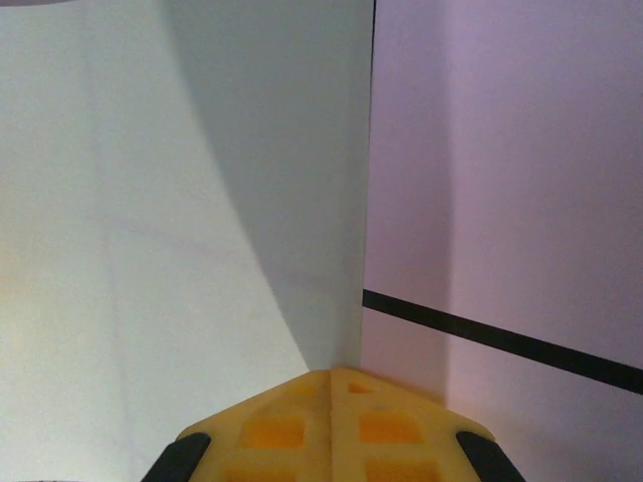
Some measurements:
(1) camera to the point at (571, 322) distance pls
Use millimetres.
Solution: About 63 millimetres
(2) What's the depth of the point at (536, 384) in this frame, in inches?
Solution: About 2.7 inches
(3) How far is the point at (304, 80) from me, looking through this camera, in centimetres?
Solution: About 8.3 centimetres
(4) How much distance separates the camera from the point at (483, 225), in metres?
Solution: About 0.068 metres
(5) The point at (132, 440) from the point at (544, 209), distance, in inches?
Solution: About 7.2 inches
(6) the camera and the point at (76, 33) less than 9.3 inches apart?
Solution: Yes
